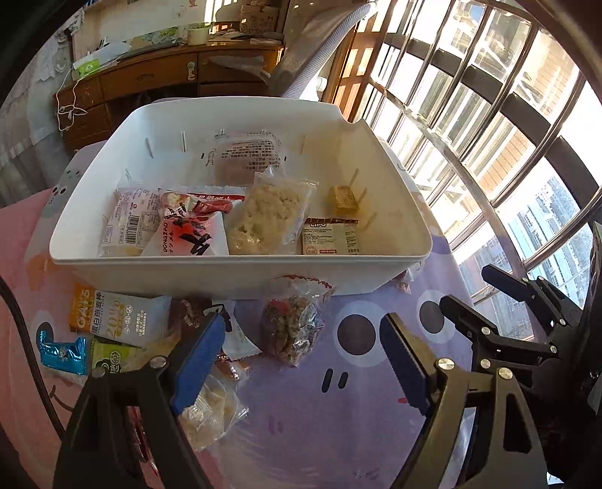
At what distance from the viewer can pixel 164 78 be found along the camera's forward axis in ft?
2.089

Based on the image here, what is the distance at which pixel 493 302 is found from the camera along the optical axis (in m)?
0.297

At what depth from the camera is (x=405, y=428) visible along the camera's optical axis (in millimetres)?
162

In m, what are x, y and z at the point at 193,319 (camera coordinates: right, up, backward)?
(-0.076, -0.046, -0.150)

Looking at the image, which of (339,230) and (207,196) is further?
(339,230)

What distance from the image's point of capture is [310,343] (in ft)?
0.565

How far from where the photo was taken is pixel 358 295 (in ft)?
0.753

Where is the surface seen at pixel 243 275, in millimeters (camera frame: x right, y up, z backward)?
(-37, -13, -150)

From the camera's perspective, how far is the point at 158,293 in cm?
17.0

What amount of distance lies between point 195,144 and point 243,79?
738 millimetres

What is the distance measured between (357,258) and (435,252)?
206mm

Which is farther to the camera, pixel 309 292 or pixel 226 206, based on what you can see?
pixel 226 206

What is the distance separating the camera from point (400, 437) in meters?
0.157

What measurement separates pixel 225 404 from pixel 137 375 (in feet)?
0.324

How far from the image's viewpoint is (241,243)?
0.682 feet

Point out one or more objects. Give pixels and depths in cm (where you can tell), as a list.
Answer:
- white bin [233,271]: 14.1 cm
- oat bar wrapper [113,316]: 15.1 cm
- blue wrapper [62,354]
- pale crispy bag [211,410]: 12.5 cm
- wooden desk [151,79]

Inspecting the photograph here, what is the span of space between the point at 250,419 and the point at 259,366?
1.89 inches

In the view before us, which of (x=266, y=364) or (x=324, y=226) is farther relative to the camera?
(x=324, y=226)
